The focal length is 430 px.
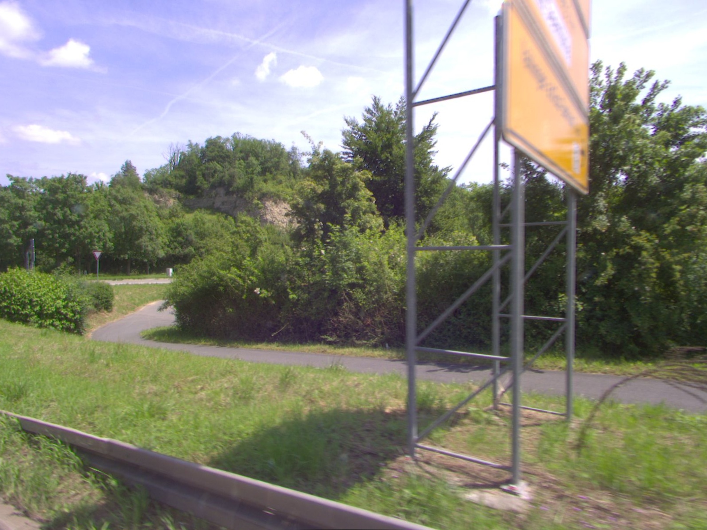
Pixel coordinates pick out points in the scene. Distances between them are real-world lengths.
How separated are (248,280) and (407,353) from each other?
302 inches

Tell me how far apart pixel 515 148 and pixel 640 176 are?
30.9ft

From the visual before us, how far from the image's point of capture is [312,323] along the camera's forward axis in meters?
14.7

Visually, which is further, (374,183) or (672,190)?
(374,183)

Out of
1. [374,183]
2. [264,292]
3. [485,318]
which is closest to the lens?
[485,318]

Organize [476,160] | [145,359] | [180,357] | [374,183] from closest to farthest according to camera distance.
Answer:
[476,160] < [145,359] < [180,357] < [374,183]

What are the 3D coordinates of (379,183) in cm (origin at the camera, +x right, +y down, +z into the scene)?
(152, -457, 2541)

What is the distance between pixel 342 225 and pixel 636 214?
398 inches

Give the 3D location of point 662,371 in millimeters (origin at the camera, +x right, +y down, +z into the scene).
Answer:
(5485, 1823, 7748)

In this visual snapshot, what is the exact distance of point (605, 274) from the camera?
9.18m

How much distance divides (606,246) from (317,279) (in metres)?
8.30

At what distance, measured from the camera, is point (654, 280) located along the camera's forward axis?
8.28 m

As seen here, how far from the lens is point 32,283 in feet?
44.5

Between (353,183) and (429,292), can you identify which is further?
(353,183)

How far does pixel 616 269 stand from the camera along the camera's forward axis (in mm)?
9260

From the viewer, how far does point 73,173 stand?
56592mm

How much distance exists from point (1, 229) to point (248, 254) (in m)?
50.8

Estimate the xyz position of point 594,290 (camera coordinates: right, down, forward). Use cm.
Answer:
(542, 56, 981)

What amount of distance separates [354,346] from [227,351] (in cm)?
437

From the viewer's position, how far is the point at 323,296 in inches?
575

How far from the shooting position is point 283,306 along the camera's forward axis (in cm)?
1566

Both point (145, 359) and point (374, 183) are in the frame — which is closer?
point (145, 359)

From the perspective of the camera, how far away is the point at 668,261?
30.7 ft
